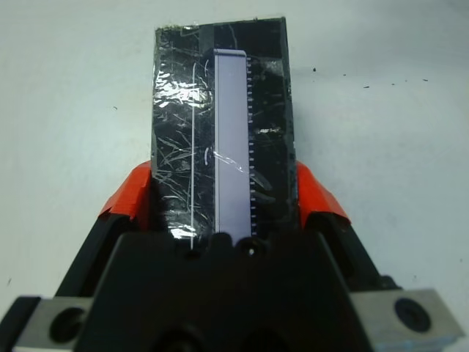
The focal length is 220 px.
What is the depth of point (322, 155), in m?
0.115
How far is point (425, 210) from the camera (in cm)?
10.6
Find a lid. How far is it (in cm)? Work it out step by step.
Location: (219, 125)
Edge pixels: (152, 137), (291, 127)
Apparent span = √((291 − 152)² + (137 − 127)²) = 139 px
Actual span ≈ 6.2 cm
Distance = focal length × actual span ÷ apparent span = 220 × 6.2 ÷ 139 = 9.8 cm
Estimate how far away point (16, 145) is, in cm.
12.1
